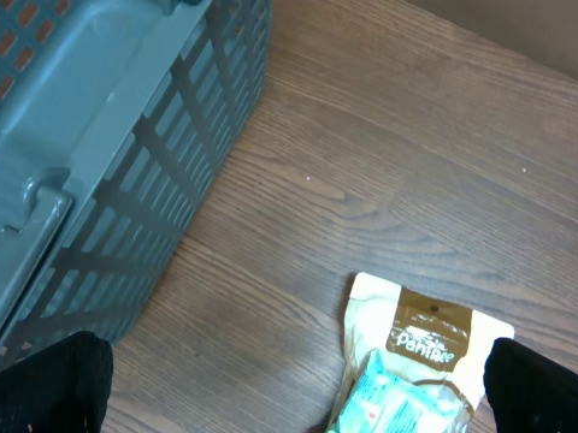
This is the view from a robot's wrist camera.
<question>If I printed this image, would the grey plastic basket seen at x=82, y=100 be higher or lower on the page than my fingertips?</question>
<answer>Higher.</answer>
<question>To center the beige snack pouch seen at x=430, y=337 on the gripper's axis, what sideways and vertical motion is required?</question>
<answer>4.9 inches right and 7.2 inches down.</answer>
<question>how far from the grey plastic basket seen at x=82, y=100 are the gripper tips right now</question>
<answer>Roughly 17.2 inches.</answer>
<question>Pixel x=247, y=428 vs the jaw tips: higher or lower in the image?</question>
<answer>Lower.</answer>
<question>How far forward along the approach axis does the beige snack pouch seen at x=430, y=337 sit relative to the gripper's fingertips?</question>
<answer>Roughly 7.9 inches.</answer>
